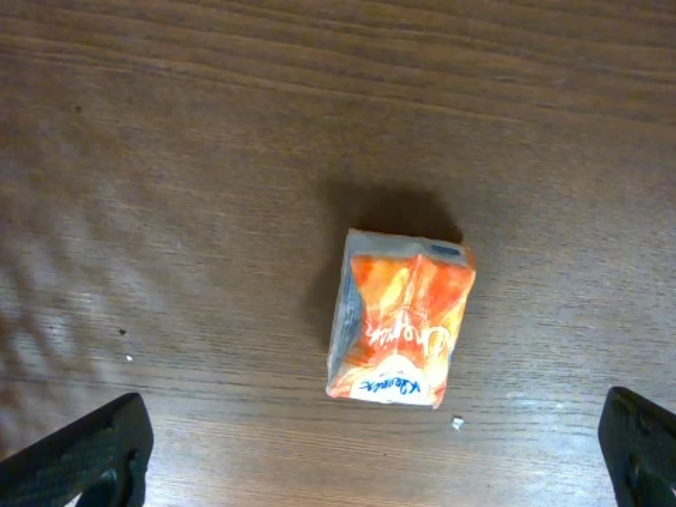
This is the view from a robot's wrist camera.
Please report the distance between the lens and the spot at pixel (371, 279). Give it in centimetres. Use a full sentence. The camera is separated from the spot at pixel (371, 279) by 17.4 centimetres.
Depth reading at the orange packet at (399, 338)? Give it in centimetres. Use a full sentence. The orange packet at (399, 338) appears at a camera distance of 18.4 centimetres.
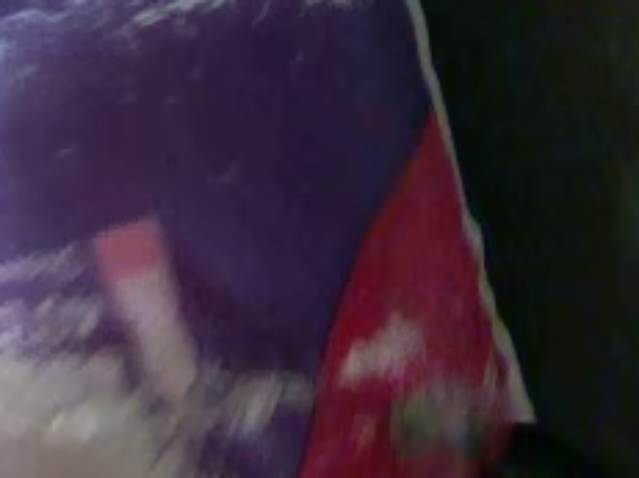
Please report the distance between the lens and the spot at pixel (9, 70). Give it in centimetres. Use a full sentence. The camera is separated from the spot at pixel (9, 70) by 9.4 centimetres.
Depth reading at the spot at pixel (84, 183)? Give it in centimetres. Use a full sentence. The spot at pixel (84, 183) appears at a camera distance of 9.3 centimetres.
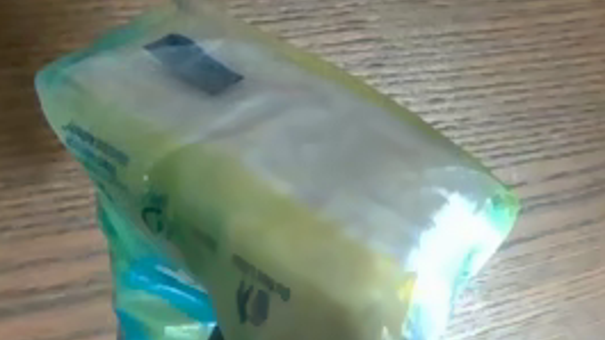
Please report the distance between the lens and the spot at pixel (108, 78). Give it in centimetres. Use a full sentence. The camera is separated from the spot at pixel (108, 78) by 8.7 centimetres.
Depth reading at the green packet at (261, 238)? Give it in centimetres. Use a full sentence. The green packet at (261, 238) appears at a camera distance of 7.4 centimetres.
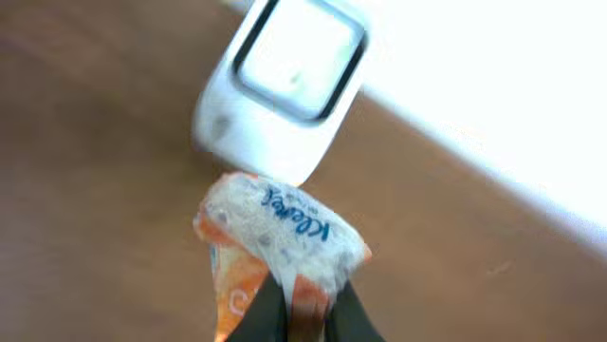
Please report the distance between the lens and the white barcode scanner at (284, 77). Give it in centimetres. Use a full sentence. The camera is separated from the white barcode scanner at (284, 77) by 21.1 centimetres.
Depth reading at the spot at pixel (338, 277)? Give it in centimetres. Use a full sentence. The spot at pixel (338, 277) appears at a camera distance of 7.8 centimetres.
